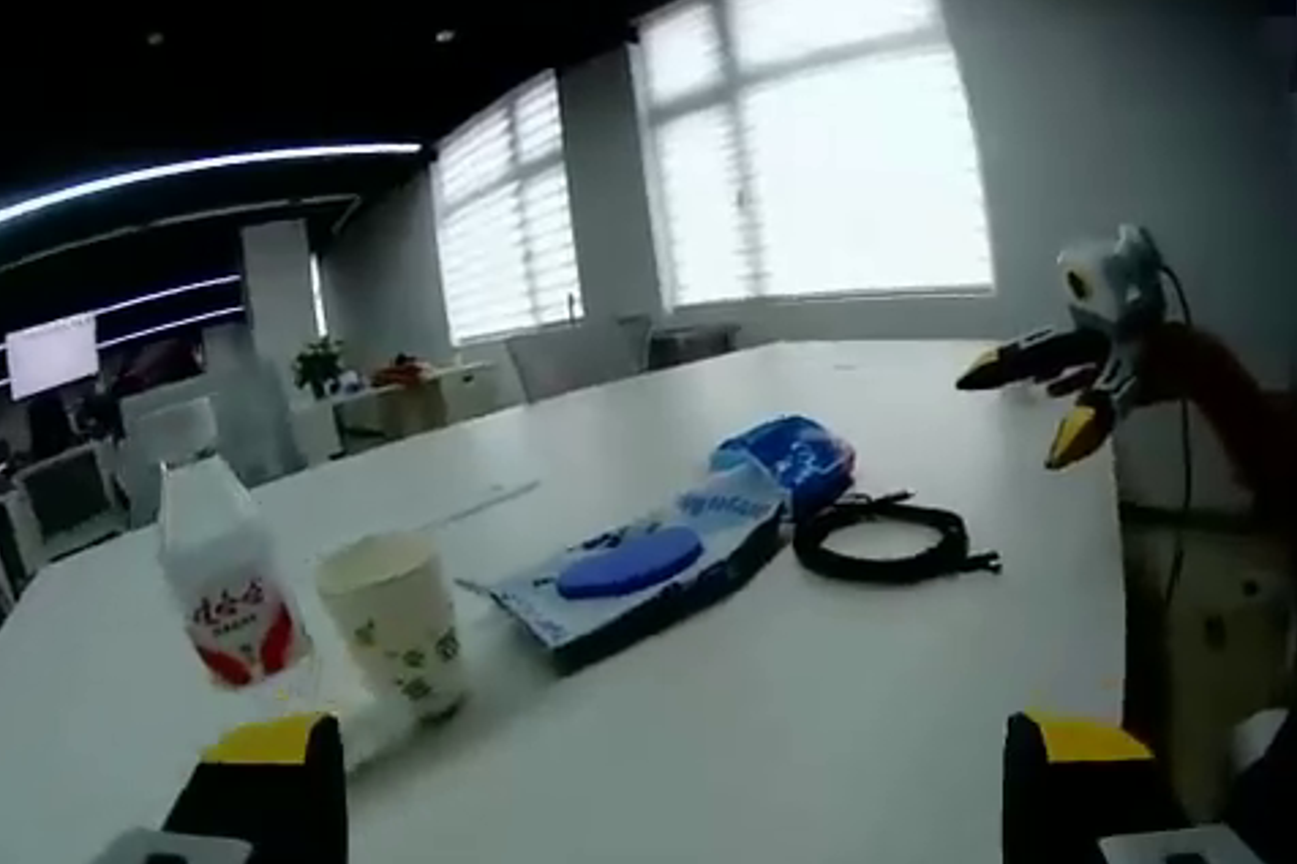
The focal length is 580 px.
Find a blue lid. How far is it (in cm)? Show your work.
Position in the image: (658, 554)
Edge pixels: (559, 593), (699, 540)
Size in pixels = sqrt((699 - 559)^2 + (593 - 540)^2) = 150 px
Actual size ≈ 10.0 cm
Distance from the camera = focal length * actual size / size in pixels = 580 * 10.0 / 150 = 38.7 cm
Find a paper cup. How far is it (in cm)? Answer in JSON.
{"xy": [385, 592], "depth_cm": 22.1}
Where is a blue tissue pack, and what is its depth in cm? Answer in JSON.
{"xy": [579, 606], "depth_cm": 33.2}
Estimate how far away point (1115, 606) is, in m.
0.26
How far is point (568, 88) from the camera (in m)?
3.07
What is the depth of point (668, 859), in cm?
16.4
